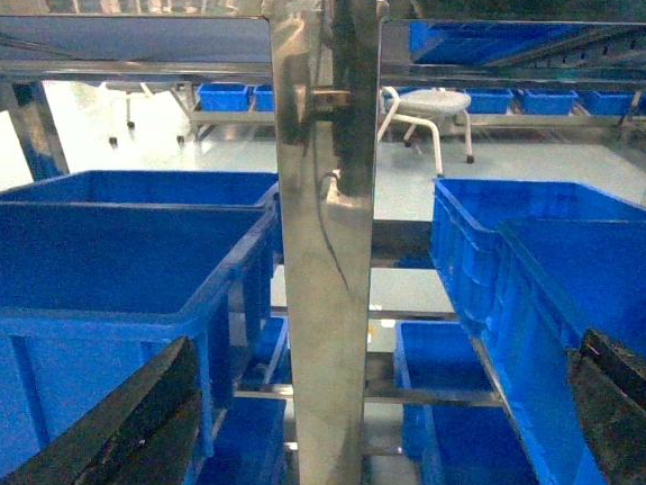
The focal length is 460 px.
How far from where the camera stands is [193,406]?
0.099 metres

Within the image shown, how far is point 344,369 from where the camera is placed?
22.0 centimetres

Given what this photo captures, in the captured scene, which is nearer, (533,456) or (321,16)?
(321,16)

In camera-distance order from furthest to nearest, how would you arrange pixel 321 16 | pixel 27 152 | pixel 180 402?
pixel 27 152 > pixel 321 16 > pixel 180 402

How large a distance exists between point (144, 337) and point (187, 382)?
0.249 metres

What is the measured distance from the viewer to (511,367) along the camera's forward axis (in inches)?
19.32

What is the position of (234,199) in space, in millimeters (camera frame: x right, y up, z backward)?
(-189, 91, -985)

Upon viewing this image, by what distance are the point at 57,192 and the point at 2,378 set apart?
65.6 centimetres

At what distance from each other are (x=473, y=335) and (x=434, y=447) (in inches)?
12.08

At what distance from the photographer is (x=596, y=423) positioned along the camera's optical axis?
0.296 ft

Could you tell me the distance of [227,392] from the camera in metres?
0.472

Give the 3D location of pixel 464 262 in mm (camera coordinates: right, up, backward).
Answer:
(210, -30, -664)

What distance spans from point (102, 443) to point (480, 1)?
17.1cm

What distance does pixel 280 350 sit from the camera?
2.558 feet

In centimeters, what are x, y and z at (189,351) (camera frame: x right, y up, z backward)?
(-2.8, -2.3, -9.6)

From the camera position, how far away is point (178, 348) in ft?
0.310

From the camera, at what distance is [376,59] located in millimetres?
153

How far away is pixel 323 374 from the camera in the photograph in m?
0.223

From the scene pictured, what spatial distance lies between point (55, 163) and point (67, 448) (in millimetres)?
1099

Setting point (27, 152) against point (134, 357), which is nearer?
point (134, 357)

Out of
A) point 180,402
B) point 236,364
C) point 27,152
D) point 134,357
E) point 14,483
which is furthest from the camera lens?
point 27,152

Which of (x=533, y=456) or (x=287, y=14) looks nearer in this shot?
(x=287, y=14)

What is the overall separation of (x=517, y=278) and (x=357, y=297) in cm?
33.7
